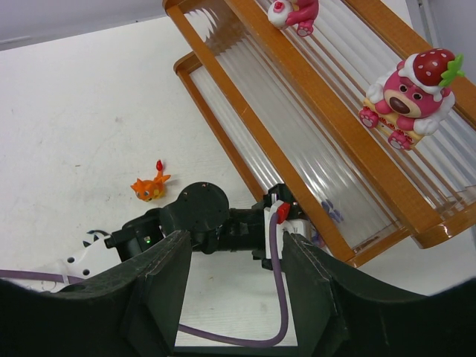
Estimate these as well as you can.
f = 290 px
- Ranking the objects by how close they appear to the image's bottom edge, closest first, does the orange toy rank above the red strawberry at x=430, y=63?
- Yes.
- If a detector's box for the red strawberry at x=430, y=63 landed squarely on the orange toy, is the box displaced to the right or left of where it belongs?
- Left.
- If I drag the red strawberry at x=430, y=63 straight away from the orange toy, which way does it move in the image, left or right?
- Right.
